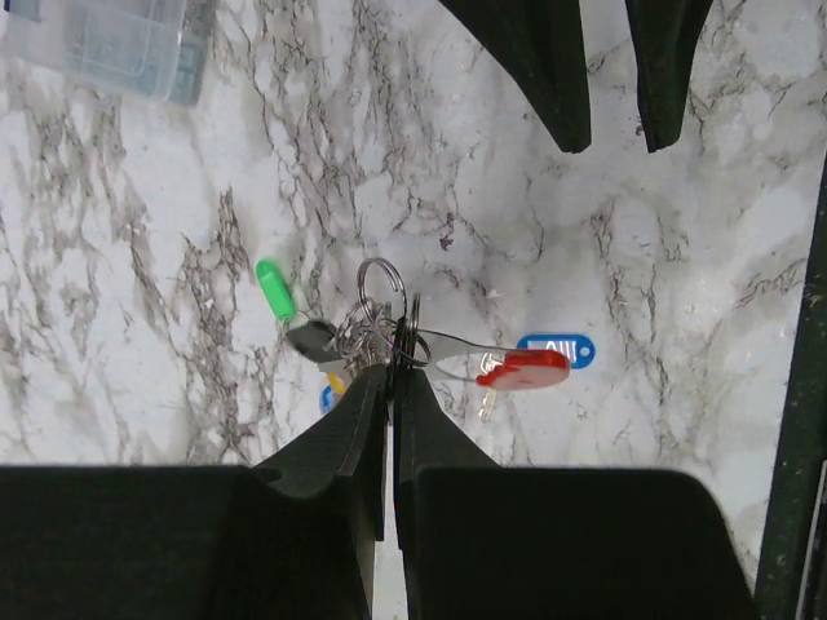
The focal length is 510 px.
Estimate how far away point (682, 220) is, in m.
0.295
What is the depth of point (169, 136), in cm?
38.4
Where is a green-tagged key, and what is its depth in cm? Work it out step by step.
Position in the image: (268, 274)
Endpoints: (261, 260), (290, 319)
Apparent size = √((290 - 261)² + (319 - 260)²) = 66 px
Real size ≈ 4.9 cm
Distance from the camera = focal length · real size / apparent size = 510 · 4.9 / 66 = 37.9 cm
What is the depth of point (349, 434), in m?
0.094
